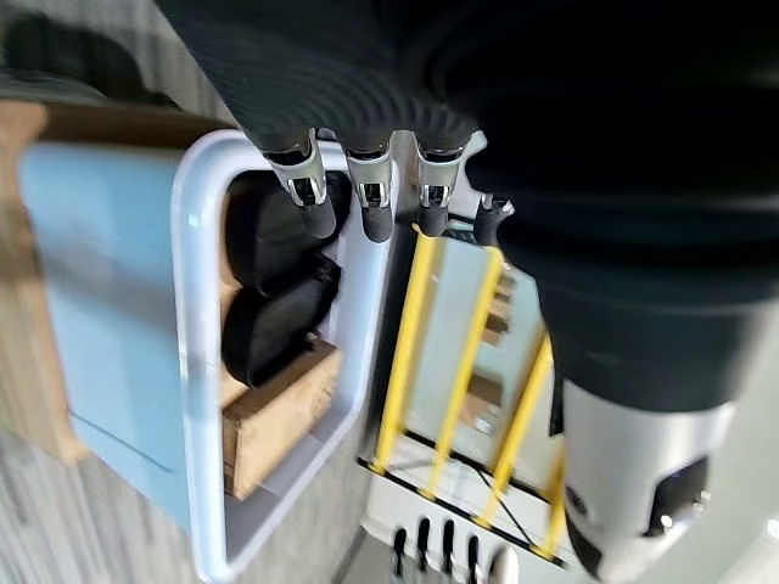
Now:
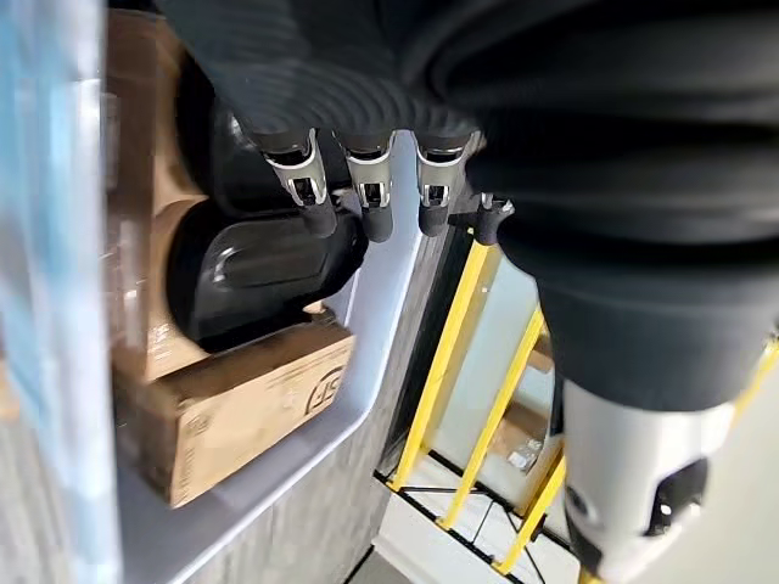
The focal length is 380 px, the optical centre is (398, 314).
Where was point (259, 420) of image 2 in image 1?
[285, 426]
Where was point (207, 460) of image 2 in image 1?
[253, 464]
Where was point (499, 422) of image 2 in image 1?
[463, 396]
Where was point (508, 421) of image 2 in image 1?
[471, 393]
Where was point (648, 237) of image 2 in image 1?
on the gripper
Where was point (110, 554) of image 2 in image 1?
[218, 540]
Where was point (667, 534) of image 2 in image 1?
on the gripper
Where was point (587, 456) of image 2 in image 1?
on the gripper
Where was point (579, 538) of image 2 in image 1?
on the gripper
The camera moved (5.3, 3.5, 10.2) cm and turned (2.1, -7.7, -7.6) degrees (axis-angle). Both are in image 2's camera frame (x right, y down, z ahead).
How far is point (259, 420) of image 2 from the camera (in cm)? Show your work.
Match in image 1: (285, 426)
Lens distortion: small
Corrected for the turn = (285, 426) rotated by (-2.1, 7.7, 7.6) degrees = (323, 425)
Parallax in x = 323 − 259 = 64 px
Pixels from centre = 323 − 398 = -75 px
Depth = (focal length × move right − pixels from centre × move ahead) / parallax = (380 × 5.3 − (-75) × 10.2) / 64 = (2014 − (-765)) / 64 = 2779 / 64 = 43.4 cm
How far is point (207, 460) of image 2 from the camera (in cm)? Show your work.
Match in image 1: (253, 464)
Lens distortion: small
Corrected for the turn = (253, 464) rotated by (-2.1, 7.7, 7.6) degrees = (289, 457)
Parallax in x = 289 − 207 = 82 px
Pixels from centre = 289 − 398 = -109 px
Depth = (focal length × move right − pixels from centre × move ahead) / parallax = (380 × 5.3 − (-109) × 10.2) / 82 = (2014 − (-1111.8)) / 82 = 3125.8 / 82 = 38.1 cm
